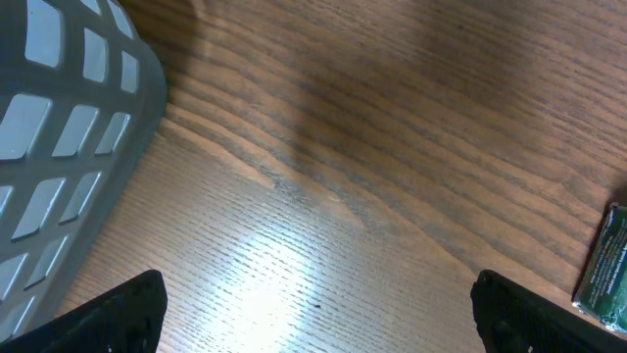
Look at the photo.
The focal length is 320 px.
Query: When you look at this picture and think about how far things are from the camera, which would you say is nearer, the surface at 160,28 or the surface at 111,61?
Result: the surface at 111,61
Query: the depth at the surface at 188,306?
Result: 20.6 cm
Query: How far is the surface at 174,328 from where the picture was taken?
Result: 20.8 cm
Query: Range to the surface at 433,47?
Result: 18.3 cm
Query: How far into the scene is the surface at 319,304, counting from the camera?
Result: 19.8 cm
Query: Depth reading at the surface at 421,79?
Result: 18.5 cm
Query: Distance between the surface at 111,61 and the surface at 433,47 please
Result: 16.4 cm
